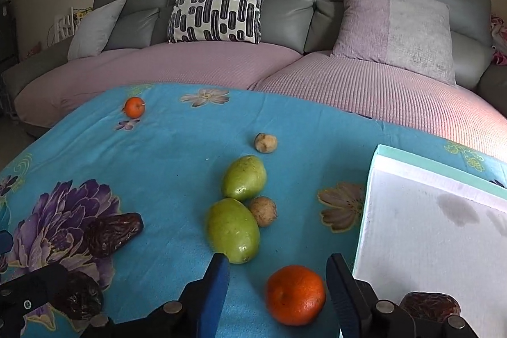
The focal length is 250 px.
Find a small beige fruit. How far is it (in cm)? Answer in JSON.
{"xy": [264, 210], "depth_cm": 19.8}
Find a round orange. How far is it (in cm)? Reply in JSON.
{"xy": [296, 295], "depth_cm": 13.7}
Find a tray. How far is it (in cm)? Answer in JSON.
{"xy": [439, 228], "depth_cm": 20.5}
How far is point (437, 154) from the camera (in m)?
0.30
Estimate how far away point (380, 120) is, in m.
0.40
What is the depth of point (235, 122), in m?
0.33
